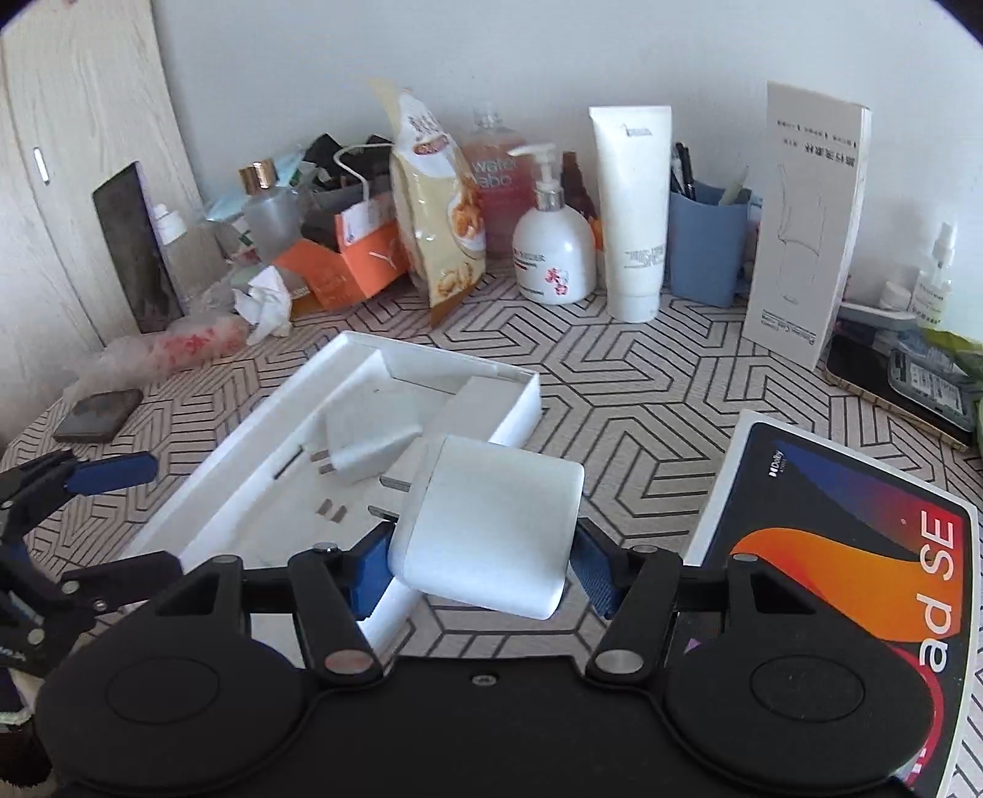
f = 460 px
Could you check which is nearer to the camera, the dark phone located at column 99, row 414 or the open white box located at column 344, row 363? Looks like the open white box.
Which has the larger distance to the camera, the large white charger located at column 491, row 527 or the tablet box located at column 861, row 552? The tablet box, by depth.
To grasp the large white charger located at column 491, row 527, what opening width is needed? Roughly is fine. 5 centimeters, roughly.
